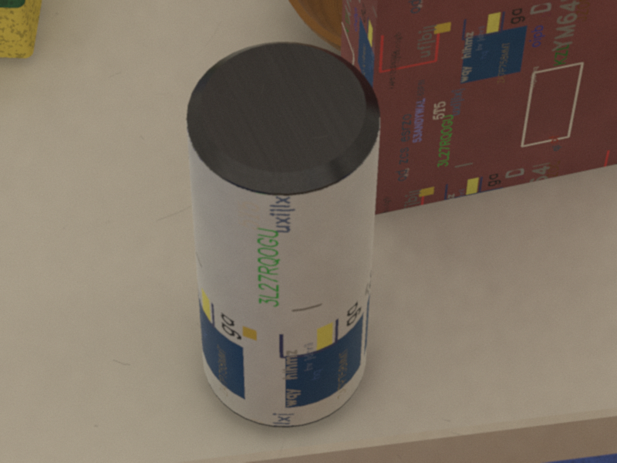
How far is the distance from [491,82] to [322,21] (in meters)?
0.102

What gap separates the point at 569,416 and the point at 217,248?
14.5 centimetres

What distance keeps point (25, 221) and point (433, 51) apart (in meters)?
0.159

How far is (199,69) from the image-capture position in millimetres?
711

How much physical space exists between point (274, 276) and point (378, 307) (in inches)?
4.24

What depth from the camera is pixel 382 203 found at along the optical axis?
66.8 centimetres

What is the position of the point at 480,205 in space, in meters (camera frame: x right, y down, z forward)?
(0.060, -0.009, 0.677)

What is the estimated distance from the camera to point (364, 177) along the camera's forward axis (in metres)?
0.532

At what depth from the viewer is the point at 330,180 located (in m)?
0.520

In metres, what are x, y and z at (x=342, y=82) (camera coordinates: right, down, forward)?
(0.009, -0.041, 0.535)

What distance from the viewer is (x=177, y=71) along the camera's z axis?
2.330ft

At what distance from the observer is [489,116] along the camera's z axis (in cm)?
64.3

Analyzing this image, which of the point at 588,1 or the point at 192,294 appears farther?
the point at 192,294

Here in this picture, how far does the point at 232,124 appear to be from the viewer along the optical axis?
0.526 m

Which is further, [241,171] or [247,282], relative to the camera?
[247,282]

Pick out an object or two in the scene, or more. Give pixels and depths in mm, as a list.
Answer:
- can [283, 228]: 531 mm

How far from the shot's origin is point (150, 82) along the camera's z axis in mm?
707

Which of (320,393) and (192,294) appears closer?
(320,393)
